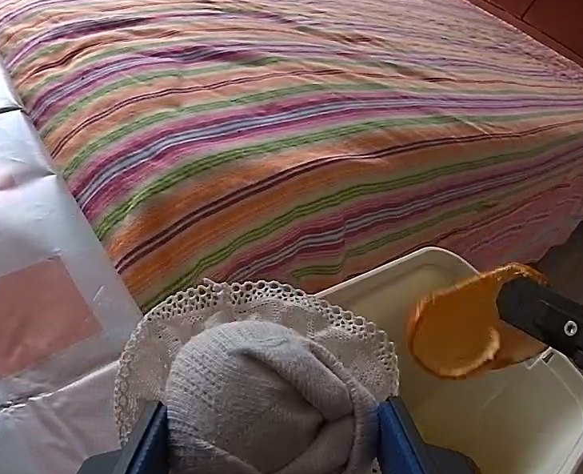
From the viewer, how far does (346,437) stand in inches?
4.29

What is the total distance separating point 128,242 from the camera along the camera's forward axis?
0.29 meters

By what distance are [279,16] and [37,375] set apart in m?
0.66

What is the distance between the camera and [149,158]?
33.6cm

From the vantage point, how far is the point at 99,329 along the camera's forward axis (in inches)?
8.40

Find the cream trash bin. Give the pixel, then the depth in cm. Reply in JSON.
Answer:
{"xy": [555, 435], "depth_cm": 27.4}

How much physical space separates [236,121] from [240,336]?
0.30 meters

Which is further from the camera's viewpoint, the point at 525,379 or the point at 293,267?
the point at 293,267

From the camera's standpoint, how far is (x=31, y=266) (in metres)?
0.23

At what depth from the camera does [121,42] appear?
1.567 feet

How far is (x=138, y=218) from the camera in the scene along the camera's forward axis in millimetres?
303

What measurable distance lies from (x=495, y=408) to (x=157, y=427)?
0.29 m

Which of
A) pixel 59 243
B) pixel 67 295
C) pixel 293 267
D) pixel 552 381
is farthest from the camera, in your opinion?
pixel 293 267

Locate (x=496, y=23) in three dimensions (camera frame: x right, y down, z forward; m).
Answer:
(0.816, -0.866, 1.715)

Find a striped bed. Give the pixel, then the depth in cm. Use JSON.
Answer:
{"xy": [314, 92], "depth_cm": 47.4}

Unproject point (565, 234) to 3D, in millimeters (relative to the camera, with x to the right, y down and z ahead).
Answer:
(735, -20, 1172)

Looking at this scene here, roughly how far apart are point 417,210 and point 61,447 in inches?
16.46

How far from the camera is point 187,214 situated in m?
0.31

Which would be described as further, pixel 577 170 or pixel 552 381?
pixel 577 170

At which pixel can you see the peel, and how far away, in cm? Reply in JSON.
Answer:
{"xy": [457, 333], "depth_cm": 19.0}
